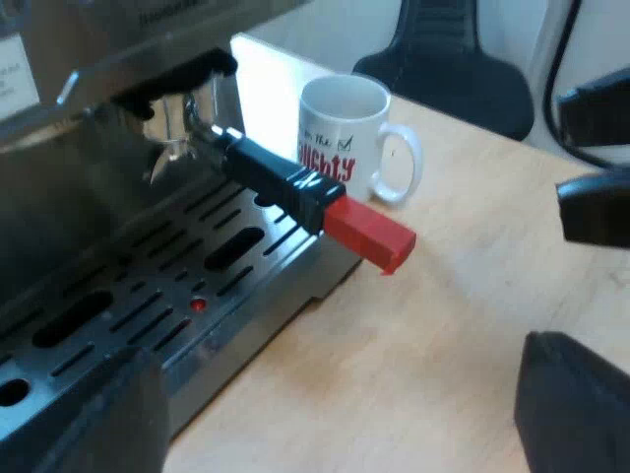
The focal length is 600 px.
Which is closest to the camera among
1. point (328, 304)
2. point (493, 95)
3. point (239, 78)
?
point (328, 304)

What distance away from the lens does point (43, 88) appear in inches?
8.28

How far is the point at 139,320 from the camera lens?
1.229ft

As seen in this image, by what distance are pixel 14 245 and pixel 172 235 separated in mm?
105

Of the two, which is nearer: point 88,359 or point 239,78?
point 88,359

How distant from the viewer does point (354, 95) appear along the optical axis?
0.555 meters

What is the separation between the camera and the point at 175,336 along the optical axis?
1.205ft

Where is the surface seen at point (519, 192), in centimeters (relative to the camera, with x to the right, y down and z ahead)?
(19.5, -5.8, 59.5)

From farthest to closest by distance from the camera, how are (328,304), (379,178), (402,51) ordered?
(402,51), (379,178), (328,304)

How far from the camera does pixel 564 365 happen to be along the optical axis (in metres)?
0.099

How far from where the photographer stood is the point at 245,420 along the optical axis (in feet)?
1.285

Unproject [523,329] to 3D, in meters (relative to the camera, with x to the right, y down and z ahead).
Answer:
(0.155, 0.060, 0.464)

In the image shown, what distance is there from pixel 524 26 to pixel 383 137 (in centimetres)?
95.8

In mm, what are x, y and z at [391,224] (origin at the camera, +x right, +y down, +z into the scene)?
(34, -14, 301)

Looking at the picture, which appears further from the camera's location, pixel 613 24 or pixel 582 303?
pixel 613 24

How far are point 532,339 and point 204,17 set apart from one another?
0.695 ft

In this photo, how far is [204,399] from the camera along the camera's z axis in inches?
14.55

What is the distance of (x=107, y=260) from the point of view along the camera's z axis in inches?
16.21

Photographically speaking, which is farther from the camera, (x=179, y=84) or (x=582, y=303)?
(x=582, y=303)

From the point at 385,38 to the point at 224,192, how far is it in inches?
42.43

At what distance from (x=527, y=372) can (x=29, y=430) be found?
3.37 inches

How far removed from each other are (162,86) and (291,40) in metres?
1.349

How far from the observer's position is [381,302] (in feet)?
1.561
